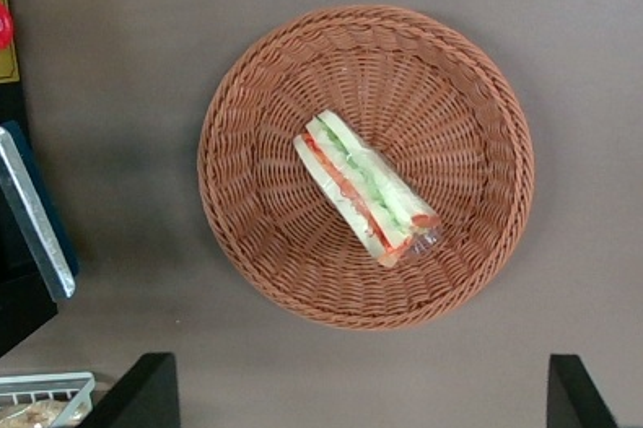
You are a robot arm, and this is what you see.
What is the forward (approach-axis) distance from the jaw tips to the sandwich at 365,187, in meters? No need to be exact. Roughly 0.35 meters ahead of the tips.
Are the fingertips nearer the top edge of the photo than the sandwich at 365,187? No.
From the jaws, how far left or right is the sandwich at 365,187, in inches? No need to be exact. 1 inch to the left, approximately.
